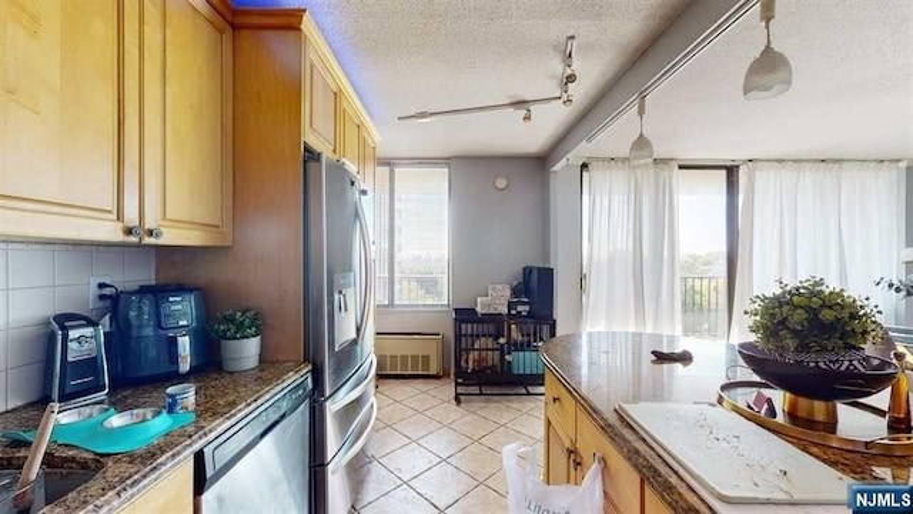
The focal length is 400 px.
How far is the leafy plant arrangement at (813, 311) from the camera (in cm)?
91.0
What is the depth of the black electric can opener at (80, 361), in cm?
115.5
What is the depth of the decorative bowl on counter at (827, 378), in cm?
89.7
